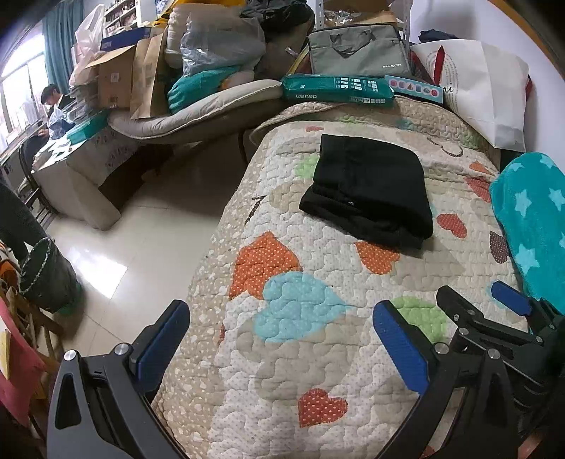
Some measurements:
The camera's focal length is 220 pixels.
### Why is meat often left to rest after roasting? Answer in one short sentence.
Resting helps the meat hold on to its juices when it is cut.

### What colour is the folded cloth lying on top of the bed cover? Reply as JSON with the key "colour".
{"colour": "black"}

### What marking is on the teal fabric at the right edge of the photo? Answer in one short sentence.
It has lighter blue stars on it.

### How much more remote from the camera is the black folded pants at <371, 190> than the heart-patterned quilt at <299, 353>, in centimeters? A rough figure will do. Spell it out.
seven centimetres

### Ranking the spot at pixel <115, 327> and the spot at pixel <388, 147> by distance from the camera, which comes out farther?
the spot at pixel <115, 327>

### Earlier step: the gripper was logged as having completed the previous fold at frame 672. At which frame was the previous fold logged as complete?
Frame 672

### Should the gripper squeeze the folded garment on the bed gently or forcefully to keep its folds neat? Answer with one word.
Gently

